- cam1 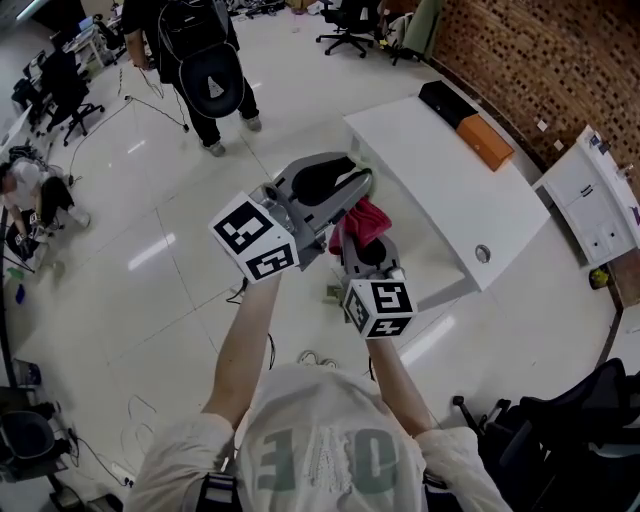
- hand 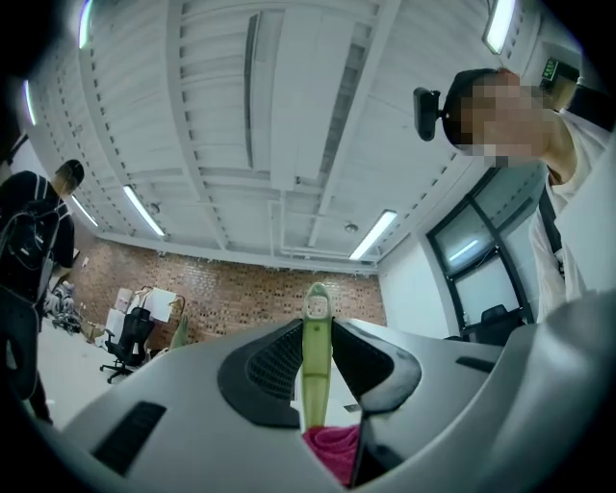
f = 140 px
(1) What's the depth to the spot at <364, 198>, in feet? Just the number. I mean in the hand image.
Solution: 6.7
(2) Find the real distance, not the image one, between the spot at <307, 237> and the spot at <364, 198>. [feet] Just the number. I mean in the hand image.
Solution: 4.1
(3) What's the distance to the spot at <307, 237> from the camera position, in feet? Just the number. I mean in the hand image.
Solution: 9.1
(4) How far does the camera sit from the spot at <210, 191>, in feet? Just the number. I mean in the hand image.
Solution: 6.1
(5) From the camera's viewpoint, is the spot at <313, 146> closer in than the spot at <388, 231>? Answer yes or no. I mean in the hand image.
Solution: Yes
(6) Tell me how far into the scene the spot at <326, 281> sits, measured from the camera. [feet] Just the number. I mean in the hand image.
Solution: 9.7
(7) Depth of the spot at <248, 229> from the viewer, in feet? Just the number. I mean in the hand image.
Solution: 8.5
